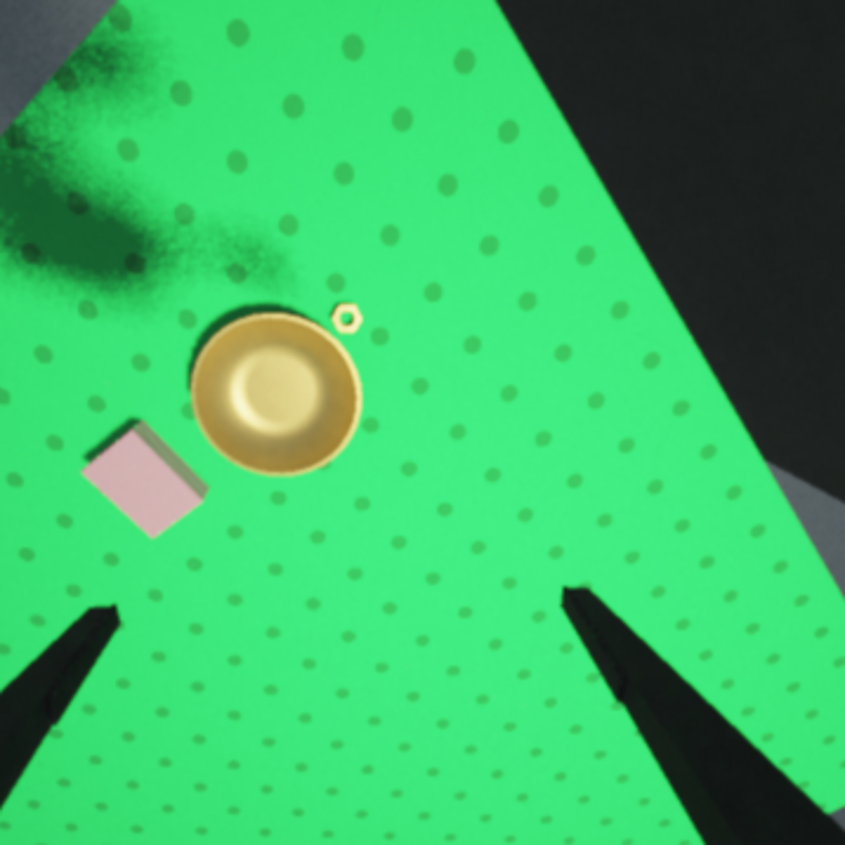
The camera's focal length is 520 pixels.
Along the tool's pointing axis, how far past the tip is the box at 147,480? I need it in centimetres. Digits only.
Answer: 28.3
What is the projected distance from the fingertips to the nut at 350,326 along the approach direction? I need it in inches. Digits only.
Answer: 11.7
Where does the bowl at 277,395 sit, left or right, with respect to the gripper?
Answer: left
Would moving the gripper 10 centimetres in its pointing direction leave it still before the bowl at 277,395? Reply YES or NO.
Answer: YES
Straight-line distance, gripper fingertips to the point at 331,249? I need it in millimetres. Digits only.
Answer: 318
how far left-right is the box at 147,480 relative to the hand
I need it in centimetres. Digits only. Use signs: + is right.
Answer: -16.4
